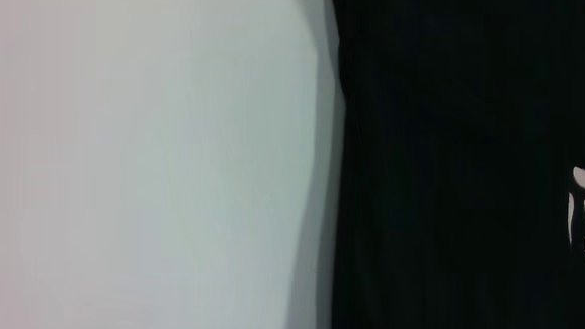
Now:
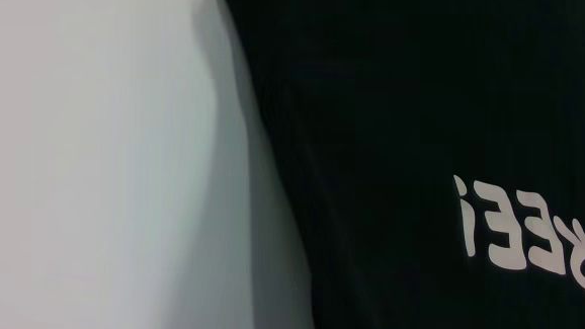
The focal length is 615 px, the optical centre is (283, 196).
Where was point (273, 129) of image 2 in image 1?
[366, 91]
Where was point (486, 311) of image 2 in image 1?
[580, 306]
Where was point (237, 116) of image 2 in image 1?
[328, 76]
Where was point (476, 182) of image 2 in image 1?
[576, 169]
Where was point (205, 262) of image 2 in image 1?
[290, 222]
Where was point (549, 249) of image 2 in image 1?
out of view
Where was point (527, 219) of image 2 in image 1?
out of view
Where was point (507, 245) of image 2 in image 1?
out of view
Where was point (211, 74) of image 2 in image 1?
[304, 29]
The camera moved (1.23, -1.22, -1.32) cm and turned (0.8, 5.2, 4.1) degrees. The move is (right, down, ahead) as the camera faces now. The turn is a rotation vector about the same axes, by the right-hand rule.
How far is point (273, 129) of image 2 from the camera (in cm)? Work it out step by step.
Match in image 1: (366, 91)
Lens distortion: small
With the camera's turn undone = (366, 91) rotated by (-0.8, -5.2, -4.1) degrees = (302, 97)
Disparity in y = 97 - 129 = -32 px
Pixels from centre = 97 - 196 = -99 px
Depth = (focal length × move down - pixels from centre × move ahead) / disparity = (615 × (-1.22) - (-99) × (-1.32)) / (-32) = (-750.3 - 130.68) / (-32) = -880.98 / (-32) = 27.5 cm
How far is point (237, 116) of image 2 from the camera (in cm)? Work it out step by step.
Match in image 1: (328, 76)
Lens distortion: small
With the camera's turn undone = (328, 76) rotated by (-0.8, -5.2, -4.1) degrees = (264, 84)
Disparity in y = 84 - 116 = -32 px
Pixels from centre = 84 - 196 = -112 px
Depth = (focal length × move down - pixels from centre × move ahead) / disparity = (615 × (-1.22) - (-112) × (-1.32)) / (-32) = (-750.3 - 147.84) / (-32) = -898.14 / (-32) = 28.1 cm
